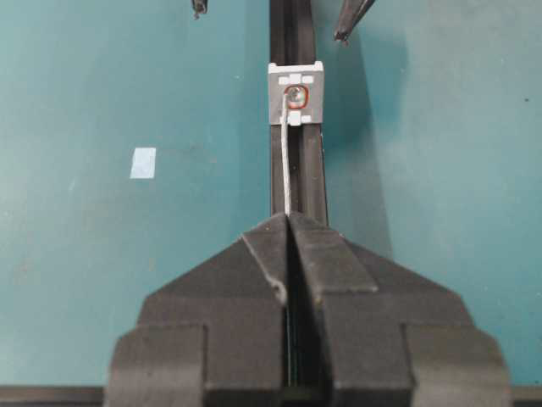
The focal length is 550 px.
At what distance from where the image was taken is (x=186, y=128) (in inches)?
10.23

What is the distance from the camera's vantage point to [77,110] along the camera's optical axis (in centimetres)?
26.9

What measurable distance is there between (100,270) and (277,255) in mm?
133

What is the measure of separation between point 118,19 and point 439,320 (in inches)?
11.06

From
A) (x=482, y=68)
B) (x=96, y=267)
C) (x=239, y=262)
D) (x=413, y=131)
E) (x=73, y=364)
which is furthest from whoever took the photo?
(x=482, y=68)

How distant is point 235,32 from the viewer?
0.30m

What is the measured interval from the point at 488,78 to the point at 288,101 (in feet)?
0.41

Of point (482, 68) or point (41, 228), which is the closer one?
point (41, 228)

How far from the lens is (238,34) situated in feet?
0.97

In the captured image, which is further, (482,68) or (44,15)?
(44,15)

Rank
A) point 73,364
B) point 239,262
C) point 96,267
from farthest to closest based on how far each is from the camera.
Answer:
1. point 96,267
2. point 73,364
3. point 239,262

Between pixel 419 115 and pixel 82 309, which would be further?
pixel 419 115

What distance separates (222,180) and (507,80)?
14.8 centimetres

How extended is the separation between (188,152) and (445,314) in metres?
0.19

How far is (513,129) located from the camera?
0.823 feet

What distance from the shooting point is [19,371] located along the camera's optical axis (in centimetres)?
19.9

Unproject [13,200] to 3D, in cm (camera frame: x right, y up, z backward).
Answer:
(-11.2, 0.5, -24.1)

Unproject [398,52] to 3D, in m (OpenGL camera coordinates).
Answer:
(0.067, 0.081, -0.282)

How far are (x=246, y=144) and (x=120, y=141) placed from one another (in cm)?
5.9

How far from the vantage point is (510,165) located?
240mm

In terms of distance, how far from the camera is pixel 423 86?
0.27 meters

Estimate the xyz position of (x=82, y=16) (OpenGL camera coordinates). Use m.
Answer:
(-0.104, 0.110, -0.310)

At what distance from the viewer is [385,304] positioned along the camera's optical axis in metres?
0.08
